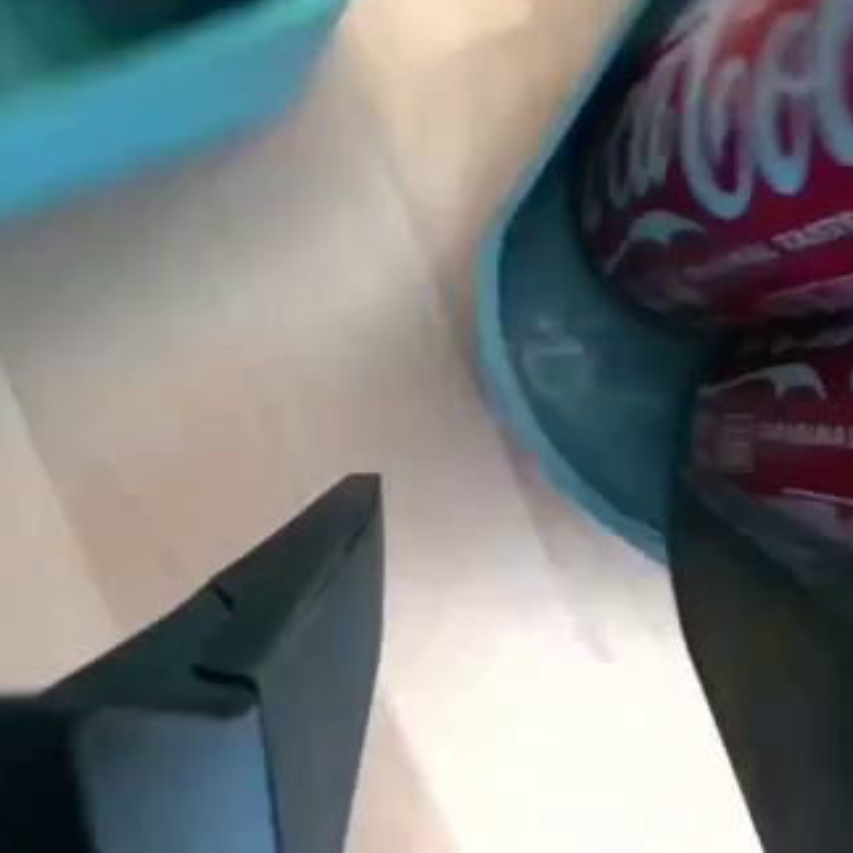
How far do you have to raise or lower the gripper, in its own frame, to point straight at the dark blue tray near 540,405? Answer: down: 21mm
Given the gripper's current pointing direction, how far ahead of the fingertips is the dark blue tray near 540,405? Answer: 90mm
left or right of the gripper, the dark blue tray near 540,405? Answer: right
